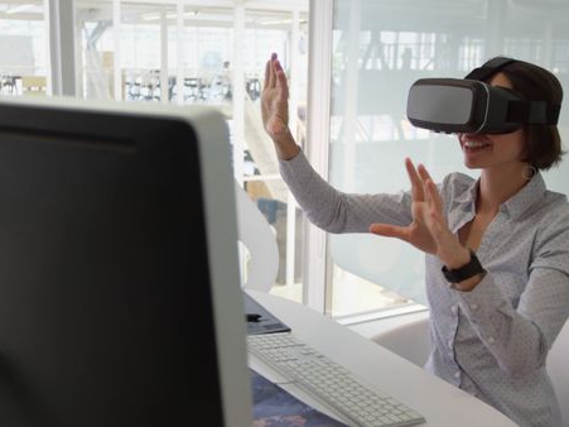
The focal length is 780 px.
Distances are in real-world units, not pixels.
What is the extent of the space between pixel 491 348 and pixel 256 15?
2.61 metres

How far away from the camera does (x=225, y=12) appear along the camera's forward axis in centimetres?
365

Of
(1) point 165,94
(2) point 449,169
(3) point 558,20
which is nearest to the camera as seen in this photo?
(3) point 558,20

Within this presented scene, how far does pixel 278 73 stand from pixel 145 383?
4.94ft

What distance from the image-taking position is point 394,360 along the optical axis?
1607 millimetres

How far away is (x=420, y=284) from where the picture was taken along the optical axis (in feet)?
9.90

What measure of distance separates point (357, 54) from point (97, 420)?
2777mm

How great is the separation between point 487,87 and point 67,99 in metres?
1.10

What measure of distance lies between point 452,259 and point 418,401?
27 cm

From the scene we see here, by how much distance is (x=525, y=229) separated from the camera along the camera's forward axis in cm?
166

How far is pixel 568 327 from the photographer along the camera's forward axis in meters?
1.83

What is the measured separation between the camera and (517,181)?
5.68ft

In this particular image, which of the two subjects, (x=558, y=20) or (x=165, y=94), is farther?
(x=165, y=94)

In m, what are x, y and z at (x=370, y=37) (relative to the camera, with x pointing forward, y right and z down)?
(3.21, 0.35, -0.73)

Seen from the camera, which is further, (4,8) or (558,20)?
(4,8)

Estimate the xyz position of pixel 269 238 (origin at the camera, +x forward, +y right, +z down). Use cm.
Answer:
(280, -5, 9)

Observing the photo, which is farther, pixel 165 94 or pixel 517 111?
pixel 165 94

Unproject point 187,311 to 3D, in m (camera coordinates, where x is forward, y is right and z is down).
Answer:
(0.61, -0.08, 0.08)

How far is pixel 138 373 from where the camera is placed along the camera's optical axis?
0.66 meters

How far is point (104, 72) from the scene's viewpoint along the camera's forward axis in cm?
331

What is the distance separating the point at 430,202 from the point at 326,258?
2.37 metres

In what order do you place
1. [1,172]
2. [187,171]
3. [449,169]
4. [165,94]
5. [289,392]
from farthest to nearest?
1. [165,94]
2. [449,169]
3. [289,392]
4. [1,172]
5. [187,171]

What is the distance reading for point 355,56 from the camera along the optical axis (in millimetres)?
3321
